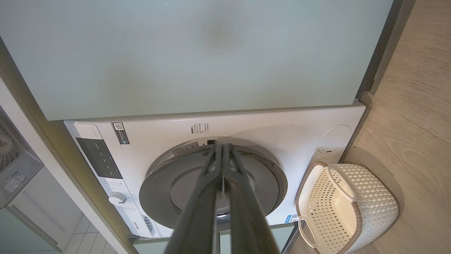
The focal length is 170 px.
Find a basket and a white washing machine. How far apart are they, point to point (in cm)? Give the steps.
Basket: at (346, 219), depth ≈ 59.9 cm
White washing machine: at (144, 152), depth ≈ 46.1 cm
Gap across the image ≈ 70.4 cm
Depth gap = 59.9 - 46.1 = 13.8 cm
Distance = √(gap across the image² + depth gap²) = √(70.4² + 13.8²) = 71.7 cm
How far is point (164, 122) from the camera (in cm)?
41.6
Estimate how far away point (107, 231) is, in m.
0.623
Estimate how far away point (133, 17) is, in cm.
30.3
